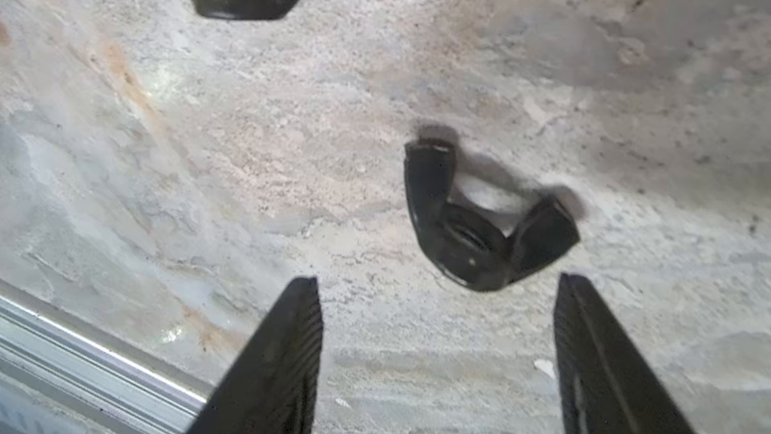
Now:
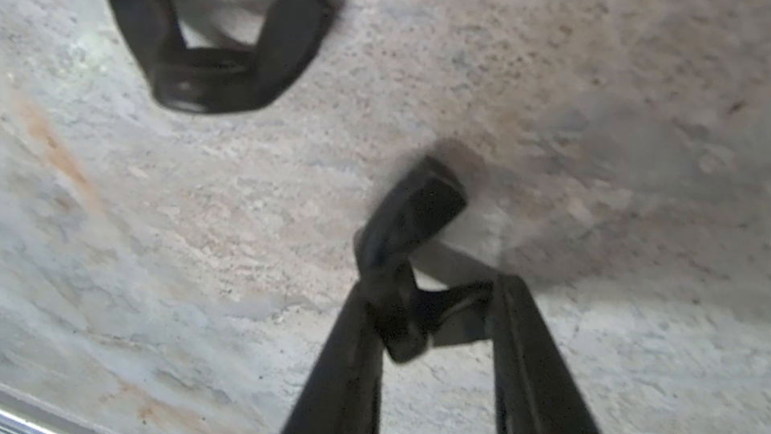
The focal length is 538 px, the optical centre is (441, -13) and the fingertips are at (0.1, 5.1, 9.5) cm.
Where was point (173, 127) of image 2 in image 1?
[216, 57]
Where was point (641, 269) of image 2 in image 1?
[591, 161]
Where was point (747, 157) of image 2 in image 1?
[656, 47]
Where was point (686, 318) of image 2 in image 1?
[636, 209]
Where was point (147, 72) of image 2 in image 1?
[194, 1]
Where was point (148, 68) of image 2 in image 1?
out of view
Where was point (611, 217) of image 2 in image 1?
[559, 113]
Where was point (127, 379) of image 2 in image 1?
[190, 305]
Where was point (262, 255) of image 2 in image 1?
[290, 170]
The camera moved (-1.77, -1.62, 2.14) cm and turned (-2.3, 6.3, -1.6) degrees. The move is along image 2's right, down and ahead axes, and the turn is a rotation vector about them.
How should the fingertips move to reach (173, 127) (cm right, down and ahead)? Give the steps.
In image 1: (216, 57)
Lens distortion: small
Corrected for the turn = (216, 57) rotated by (2.3, -6.3, 1.6) degrees = (142, 31)
Disparity in y = 31 - 127 = -96 px
Pixels from centre = 31 - (-13) = 44 px
Depth = (focal length × move down - pixels from centre × move ahead) / disparity = (538 × (-1.62) - 44 × 2.14) / (-96) = (-871.56 - 94.16) / (-96) = -965.72 / (-96) = 10.1 cm
Right of the camera ≈ -5.0 cm
Down from the camera ≈ 2.4 cm
Offset = (right, down, depth) - fingertips = (-5.0, 2.4, 10.1) - (0.1, 5.1, 9.5) = (-5.1, -2.7, 0.6) cm
Between the fingers? no
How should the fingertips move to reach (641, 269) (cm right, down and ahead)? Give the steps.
In image 1: (591, 161)
Lens distortion: small
Corrected for the turn = (591, 161) rotated by (2.3, -6.3, 1.6) degrees = (523, 137)
Disparity in y = 137 - 269 = -132 px
Pixels from centre = 137 - (-13) = 150 px
Depth = (focal length × move down - pixels from centre × move ahead) / disparity = (538 × (-1.62) - 150 × 2.14) / (-132) = (-871.56 - 321) / (-132) = -1192.56 / (-132) = 9.0 cm
Right of the camera ≈ 3.4 cm
Down from the camera ≈ 4.4 cm
Offset = (right, down, depth) - fingertips = (3.4, 4.4, 9.0) - (0.1, 5.1, 9.5) = (3.3, -0.7, -0.5) cm
Between the fingers? maybe
